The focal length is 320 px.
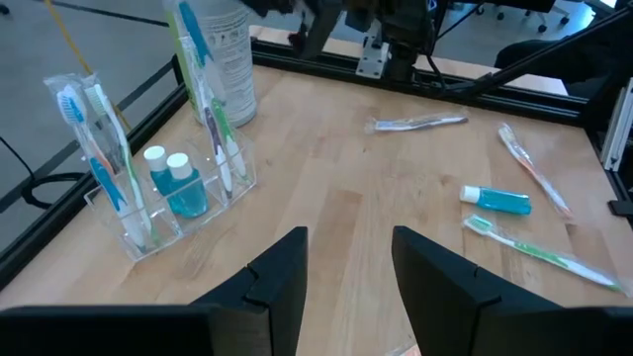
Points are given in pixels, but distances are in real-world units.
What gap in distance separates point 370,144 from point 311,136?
98mm

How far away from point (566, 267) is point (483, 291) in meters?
0.43

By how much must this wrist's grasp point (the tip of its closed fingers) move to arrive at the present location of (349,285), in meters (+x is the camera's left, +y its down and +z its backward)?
(-0.024, 0.098, -0.252)

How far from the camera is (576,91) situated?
25.40 inches

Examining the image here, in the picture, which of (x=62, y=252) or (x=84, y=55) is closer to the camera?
(x=62, y=252)

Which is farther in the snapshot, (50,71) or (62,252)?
(50,71)

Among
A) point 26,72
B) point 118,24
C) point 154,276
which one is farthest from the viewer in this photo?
point 118,24

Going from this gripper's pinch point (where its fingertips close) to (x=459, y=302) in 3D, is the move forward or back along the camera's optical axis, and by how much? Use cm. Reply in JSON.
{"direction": "back", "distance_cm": 4.6}

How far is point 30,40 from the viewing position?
7.680 feet

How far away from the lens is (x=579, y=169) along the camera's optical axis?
508mm

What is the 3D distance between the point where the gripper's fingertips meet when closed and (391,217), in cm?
33.2

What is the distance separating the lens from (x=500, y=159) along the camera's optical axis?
51.5 cm

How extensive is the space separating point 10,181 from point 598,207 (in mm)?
2098

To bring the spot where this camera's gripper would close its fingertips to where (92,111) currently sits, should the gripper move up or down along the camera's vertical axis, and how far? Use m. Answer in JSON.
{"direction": "up", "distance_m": 0.090}

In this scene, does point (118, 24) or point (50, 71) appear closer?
point (50, 71)

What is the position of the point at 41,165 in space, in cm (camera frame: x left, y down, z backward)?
(136.2, -7.8, -155.2)

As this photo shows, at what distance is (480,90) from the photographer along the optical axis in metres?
0.59

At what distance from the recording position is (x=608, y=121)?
55.3cm

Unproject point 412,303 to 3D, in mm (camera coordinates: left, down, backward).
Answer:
(-26, 33, -88)

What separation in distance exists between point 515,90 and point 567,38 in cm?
12.7

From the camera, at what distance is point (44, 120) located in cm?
177.3

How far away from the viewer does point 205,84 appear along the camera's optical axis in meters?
0.38

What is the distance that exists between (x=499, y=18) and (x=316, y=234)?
345.0 cm

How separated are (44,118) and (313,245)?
6.965 feet

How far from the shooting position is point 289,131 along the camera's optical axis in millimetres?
536

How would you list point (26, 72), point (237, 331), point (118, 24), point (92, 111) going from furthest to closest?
point (118, 24), point (26, 72), point (92, 111), point (237, 331)

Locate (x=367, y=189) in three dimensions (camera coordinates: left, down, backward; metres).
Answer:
(-0.069, 0.011, -0.460)
